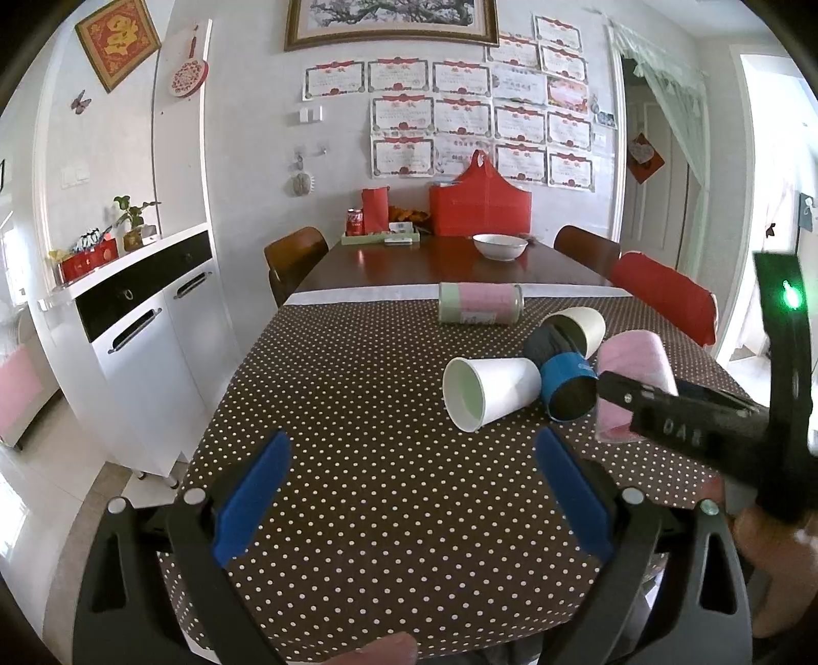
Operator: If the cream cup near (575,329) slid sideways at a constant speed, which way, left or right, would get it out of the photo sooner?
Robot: Right.
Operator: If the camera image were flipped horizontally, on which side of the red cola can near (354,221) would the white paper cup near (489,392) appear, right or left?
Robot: Left.
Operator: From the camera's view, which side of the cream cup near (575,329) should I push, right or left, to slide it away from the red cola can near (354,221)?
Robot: Left.
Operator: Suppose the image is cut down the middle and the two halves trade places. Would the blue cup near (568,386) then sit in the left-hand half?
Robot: Yes.
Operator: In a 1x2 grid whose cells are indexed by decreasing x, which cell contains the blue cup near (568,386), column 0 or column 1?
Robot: Column 0.
